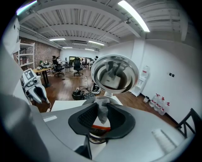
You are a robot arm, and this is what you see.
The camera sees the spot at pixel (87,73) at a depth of 3.639 m.
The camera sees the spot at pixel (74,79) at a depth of 2.408 m.
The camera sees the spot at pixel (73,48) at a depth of 4.319 m.
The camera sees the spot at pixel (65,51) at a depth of 4.304 m.
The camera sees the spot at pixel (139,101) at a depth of 1.469 m.
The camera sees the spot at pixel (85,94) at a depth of 1.238 m.
